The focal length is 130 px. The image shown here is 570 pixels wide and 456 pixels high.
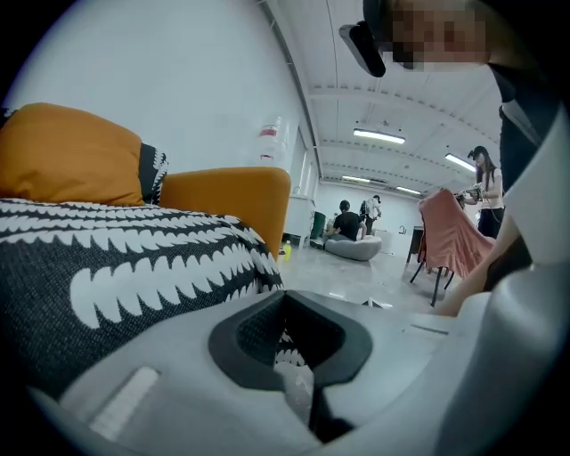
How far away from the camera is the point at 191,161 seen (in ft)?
2.177

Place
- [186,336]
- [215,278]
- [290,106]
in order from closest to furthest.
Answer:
[186,336], [215,278], [290,106]

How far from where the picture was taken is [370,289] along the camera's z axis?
0.926 m

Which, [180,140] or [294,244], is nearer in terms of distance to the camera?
[180,140]

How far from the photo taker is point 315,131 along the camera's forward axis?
10.349ft

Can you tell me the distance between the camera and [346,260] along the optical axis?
71.52 inches

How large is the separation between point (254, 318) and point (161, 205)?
627 mm

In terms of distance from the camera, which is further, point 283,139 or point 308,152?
point 308,152

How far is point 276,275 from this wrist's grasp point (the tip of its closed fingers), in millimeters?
134

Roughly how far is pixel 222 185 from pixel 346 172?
5727 mm

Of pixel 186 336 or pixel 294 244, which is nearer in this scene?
pixel 186 336

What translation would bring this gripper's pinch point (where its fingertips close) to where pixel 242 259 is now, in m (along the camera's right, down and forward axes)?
(-0.076, 0.001, 0.097)

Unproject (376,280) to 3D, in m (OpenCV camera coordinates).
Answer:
(0.912, 0.547, 1.132)

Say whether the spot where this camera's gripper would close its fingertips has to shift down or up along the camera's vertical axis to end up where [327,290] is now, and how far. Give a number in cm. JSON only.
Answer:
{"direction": "down", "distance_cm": 39.8}

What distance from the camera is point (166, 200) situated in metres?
0.422

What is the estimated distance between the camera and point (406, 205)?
4.502 meters

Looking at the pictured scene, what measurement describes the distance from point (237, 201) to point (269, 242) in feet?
0.429

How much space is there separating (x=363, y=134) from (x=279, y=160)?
2947 millimetres

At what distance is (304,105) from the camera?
7.597 feet

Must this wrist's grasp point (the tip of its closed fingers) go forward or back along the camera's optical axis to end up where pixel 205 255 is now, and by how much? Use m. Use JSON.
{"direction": "forward", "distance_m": 0.046}

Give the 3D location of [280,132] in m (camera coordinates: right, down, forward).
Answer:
(-0.040, -0.810, 1.016)

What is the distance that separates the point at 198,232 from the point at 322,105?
3.575 metres

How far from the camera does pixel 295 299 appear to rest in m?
0.089

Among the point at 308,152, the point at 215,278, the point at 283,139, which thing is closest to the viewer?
the point at 215,278

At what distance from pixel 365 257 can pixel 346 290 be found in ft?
3.831

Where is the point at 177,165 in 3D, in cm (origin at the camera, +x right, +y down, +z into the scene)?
(-59.0, -33.7, 58.6)

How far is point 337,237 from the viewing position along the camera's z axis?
2.114 meters
